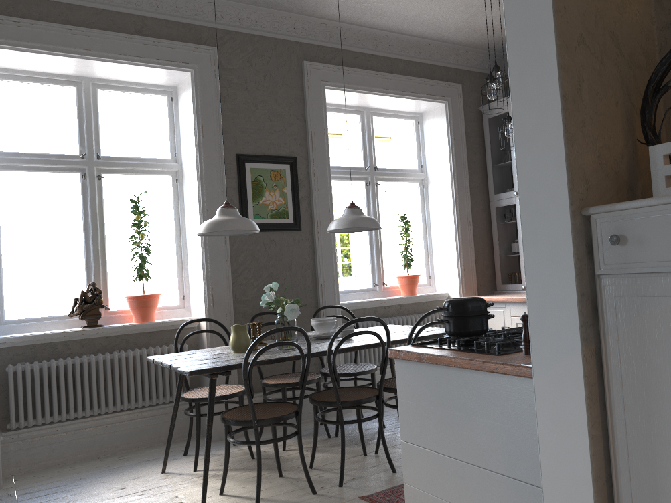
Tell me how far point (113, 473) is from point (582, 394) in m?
3.27

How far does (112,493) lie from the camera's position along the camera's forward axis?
3449 millimetres

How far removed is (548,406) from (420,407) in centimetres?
66

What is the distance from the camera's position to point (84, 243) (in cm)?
447

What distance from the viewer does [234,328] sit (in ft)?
12.1

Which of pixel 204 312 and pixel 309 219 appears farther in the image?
pixel 309 219

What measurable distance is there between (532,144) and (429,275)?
14.7 ft

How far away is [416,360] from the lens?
7.18 ft

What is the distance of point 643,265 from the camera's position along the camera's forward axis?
4.56 feet

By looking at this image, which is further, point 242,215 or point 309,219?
point 309,219

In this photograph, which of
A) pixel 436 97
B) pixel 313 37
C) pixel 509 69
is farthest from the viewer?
pixel 436 97

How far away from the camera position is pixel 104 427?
4.25m

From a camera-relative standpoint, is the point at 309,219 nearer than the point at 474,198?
Yes

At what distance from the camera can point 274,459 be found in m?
3.84

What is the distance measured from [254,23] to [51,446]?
3470 mm

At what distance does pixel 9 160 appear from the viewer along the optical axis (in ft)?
13.9

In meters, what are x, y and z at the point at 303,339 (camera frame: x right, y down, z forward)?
(-0.22, 0.61, 4.13)

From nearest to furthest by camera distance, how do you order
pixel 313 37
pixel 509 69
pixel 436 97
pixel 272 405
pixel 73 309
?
pixel 509 69 < pixel 272 405 < pixel 73 309 < pixel 313 37 < pixel 436 97

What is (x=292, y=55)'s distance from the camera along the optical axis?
498 centimetres

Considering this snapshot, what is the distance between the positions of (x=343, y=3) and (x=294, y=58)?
0.61 metres

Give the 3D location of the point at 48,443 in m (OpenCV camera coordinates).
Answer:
(-1.92, 1.29, 4.08)

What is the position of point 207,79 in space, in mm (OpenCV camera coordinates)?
(-976, -1310, 4569)

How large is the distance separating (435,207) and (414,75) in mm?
1307
